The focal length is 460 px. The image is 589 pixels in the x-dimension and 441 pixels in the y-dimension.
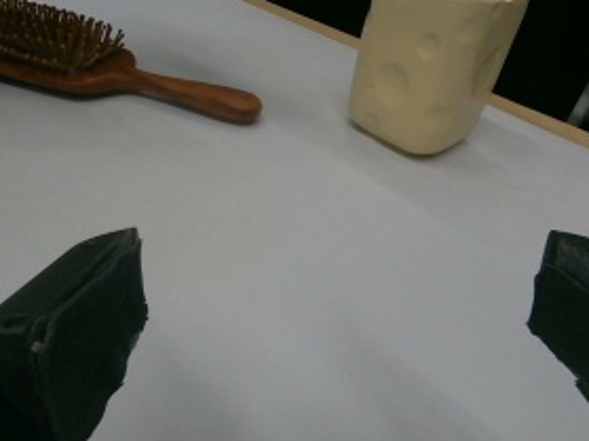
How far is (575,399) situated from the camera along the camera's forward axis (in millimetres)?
188

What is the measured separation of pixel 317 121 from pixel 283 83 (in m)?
0.073

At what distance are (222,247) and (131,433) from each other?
0.326ft

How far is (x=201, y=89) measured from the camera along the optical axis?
0.332 meters

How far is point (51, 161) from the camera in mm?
268

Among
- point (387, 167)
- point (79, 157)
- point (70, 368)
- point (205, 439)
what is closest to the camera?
point (70, 368)

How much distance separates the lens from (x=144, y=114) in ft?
1.079

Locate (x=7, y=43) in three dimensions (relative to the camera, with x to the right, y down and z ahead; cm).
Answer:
(-20.6, -12.8, 32.8)

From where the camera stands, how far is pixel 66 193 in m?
0.247

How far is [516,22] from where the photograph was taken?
0.984ft

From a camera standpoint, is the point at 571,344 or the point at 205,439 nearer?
the point at 571,344

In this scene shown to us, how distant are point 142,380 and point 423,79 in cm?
24.1

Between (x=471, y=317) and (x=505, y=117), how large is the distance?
0.272m

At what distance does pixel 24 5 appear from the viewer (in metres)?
0.357

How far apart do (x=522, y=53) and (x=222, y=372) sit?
5.893 ft

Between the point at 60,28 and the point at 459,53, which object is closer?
the point at 459,53

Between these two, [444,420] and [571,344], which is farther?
[444,420]

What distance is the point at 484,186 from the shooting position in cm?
31.6

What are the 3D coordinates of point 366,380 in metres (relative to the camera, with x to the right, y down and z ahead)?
(0.029, 0.064, 0.181)

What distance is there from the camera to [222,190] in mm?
269

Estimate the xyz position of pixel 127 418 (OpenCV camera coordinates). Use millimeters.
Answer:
(-57, 69, 156)

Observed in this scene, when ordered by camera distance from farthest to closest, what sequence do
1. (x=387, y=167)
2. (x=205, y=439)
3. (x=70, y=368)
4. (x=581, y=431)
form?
(x=387, y=167)
(x=581, y=431)
(x=205, y=439)
(x=70, y=368)

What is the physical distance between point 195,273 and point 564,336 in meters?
0.164
